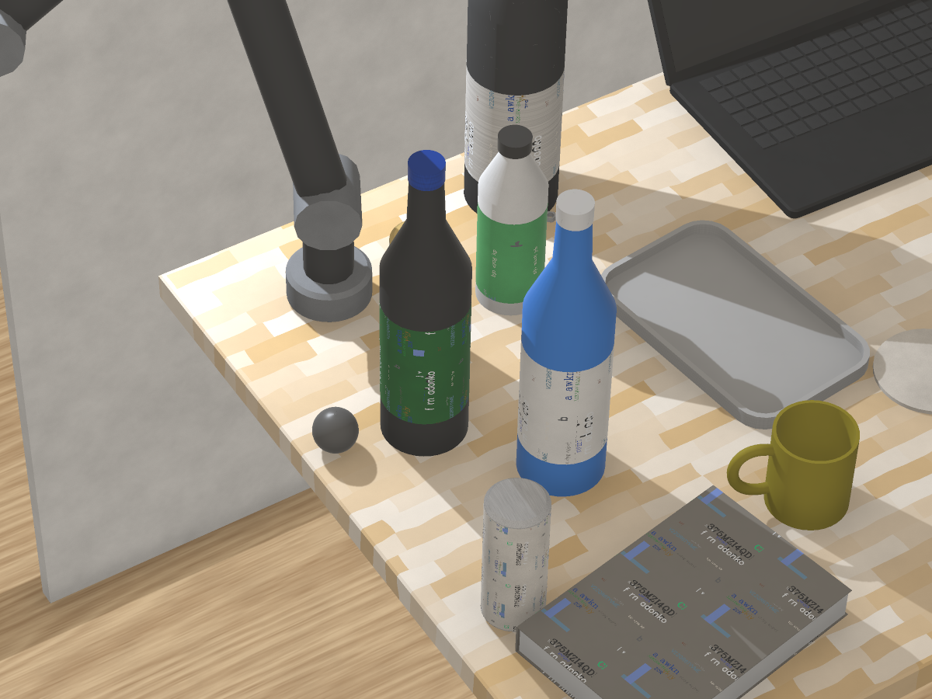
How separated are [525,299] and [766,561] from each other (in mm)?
290

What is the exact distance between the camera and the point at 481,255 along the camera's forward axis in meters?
2.628

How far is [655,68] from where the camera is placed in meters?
3.458

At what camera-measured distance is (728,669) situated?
2.339 metres

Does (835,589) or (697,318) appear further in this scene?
(697,318)

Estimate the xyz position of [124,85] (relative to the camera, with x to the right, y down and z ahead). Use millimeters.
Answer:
(-345, -267, 3009)

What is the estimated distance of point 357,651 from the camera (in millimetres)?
3421

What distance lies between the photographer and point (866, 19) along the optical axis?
2.944 m

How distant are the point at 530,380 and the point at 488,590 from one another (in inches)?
7.03

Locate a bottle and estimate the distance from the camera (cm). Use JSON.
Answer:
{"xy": [566, 360], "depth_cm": 239.1}

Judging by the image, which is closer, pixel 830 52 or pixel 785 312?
pixel 785 312

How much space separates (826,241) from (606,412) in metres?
0.377

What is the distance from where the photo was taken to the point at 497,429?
8.398ft

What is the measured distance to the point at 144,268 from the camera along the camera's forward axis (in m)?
3.194

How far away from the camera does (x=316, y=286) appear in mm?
2630

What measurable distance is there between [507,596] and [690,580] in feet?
0.500

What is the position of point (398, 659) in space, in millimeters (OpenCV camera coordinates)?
(-78, 356, 3413)

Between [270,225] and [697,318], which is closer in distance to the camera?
[697,318]
